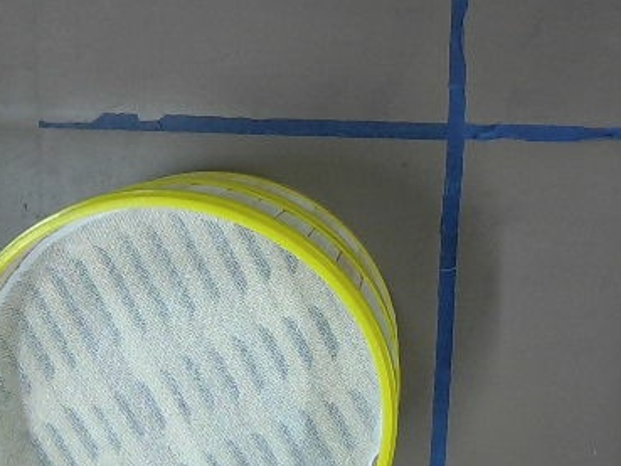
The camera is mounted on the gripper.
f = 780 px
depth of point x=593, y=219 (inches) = 18.1
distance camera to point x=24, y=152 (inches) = 19.2
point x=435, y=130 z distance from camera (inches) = 18.2
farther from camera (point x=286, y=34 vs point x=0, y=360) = point x=286, y=34
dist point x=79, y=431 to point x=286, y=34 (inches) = 9.7
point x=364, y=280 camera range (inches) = 15.3
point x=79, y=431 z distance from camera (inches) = 16.2
